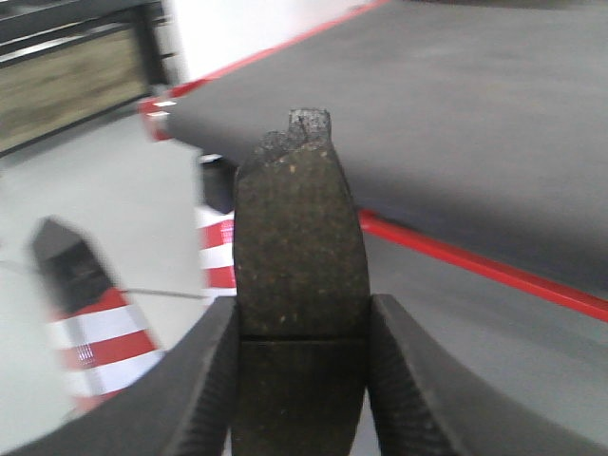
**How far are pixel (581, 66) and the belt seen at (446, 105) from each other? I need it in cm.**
28.7 centimetres

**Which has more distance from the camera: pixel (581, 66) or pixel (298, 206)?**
pixel (581, 66)

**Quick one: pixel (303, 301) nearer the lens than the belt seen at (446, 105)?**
yes

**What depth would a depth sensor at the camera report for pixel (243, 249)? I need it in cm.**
11.9 centimetres

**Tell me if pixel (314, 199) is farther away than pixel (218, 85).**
no

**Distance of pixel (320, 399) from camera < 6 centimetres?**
no

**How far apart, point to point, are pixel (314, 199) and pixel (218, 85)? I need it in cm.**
102.9 centimetres

